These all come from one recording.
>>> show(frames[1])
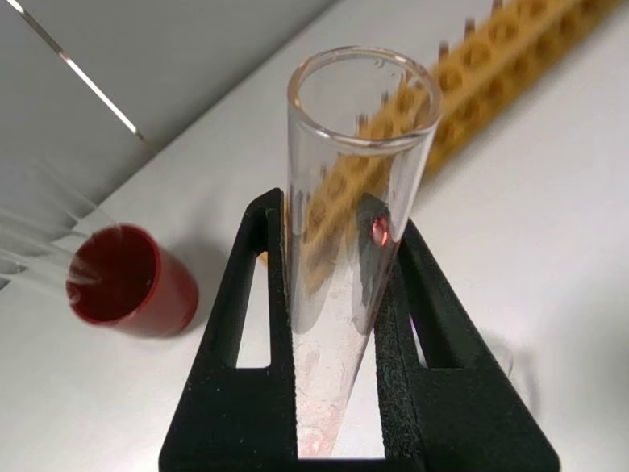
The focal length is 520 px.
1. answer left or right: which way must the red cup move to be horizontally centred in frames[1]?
Right
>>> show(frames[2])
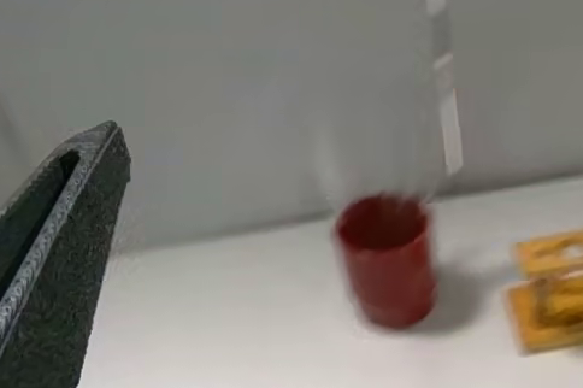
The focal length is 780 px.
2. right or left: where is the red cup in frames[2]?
Right
